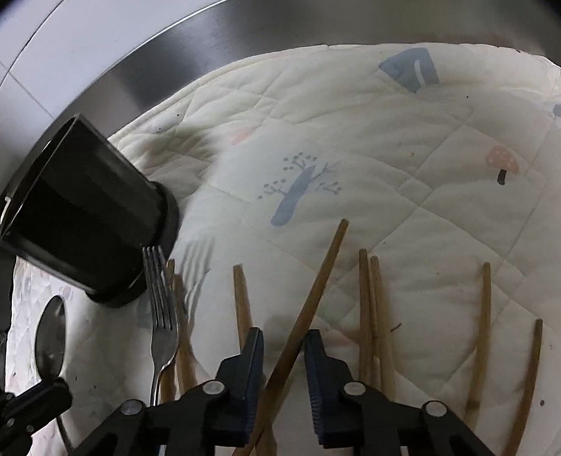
Question: distance from camera to the chopstick @ <311, 295>?
Options: 0.130 metres | 0.060 metres | 0.028 metres | 0.013 metres
Answer: 0.130 metres

Question: Does the spot at <325, 428> sit beyond the 0.026 metres mark from the camera?
Options: Yes | No
Answer: Yes

Question: Depth-wise, which is further back, the spot at <322, 95> or the spot at <159, 121>?
Options: the spot at <159, 121> | the spot at <322, 95>
Answer: the spot at <159, 121>

Question: distance from camera to the spot at <391, 305>?
Options: 0.065 metres | 0.115 metres
Answer: 0.115 metres

Question: Compute the depth of the spot at <188, 76> in camera coordinates.
Options: 0.057 metres | 0.109 metres | 0.210 metres | 0.030 metres
Answer: 0.210 metres

